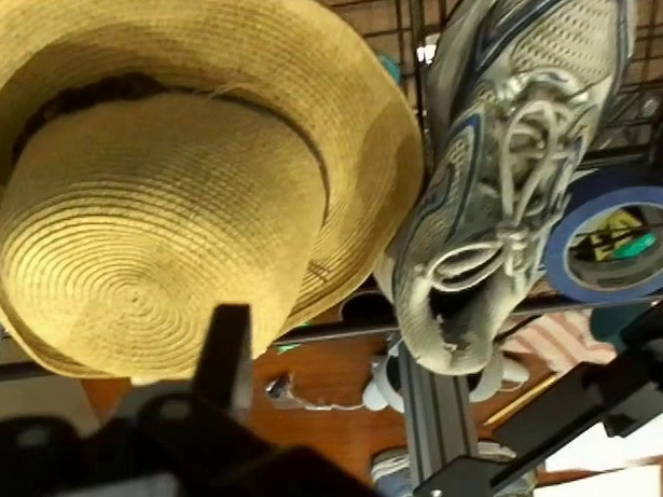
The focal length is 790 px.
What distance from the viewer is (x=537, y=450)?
81.0cm

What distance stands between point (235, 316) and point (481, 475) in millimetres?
733

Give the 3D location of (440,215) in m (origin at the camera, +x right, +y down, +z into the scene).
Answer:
(0.061, -0.019, 0.446)

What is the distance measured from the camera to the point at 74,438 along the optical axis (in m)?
0.109

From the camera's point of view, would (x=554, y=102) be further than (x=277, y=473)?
Yes

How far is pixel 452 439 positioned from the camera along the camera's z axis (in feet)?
2.693

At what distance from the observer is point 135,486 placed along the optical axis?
0.361 feet

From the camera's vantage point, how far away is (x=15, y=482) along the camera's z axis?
0.318 ft

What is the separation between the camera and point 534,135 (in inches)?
17.52

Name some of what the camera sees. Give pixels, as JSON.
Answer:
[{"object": "blue tape roll", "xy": [558, 251]}, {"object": "hat", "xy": [143, 225]}]

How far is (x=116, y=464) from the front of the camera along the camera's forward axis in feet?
0.363

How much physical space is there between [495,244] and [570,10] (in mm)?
131

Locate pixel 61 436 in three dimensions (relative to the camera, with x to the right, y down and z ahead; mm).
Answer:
(-37, 26, 107)

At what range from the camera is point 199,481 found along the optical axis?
9.8 cm

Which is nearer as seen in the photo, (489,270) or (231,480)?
(231,480)

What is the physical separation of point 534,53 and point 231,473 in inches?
15.07

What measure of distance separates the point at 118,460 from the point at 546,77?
1.236 ft
